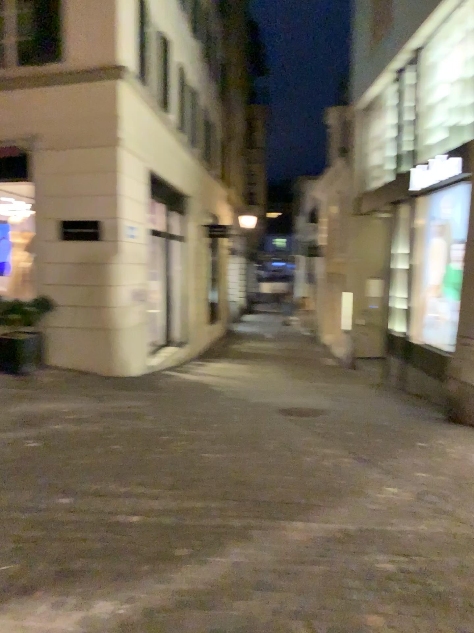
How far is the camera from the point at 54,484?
376cm

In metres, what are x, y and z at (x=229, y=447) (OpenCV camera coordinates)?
(-0.06, 1.30, 4.95)

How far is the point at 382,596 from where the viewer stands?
2428mm

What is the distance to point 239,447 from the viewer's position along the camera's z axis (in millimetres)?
4957

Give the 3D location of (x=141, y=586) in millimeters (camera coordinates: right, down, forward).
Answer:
(-440, 1274, 2428)

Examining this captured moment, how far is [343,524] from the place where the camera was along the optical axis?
3.23 metres

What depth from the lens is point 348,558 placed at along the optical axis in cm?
277

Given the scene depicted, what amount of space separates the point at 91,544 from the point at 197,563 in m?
0.62

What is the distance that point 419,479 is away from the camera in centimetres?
418

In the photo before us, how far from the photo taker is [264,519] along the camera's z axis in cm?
326

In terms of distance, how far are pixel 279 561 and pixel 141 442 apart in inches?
98.6

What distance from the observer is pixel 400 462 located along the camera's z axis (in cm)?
461

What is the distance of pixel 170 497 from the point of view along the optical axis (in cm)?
361

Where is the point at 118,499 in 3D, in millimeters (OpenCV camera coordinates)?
(-787, 1270, 3523)
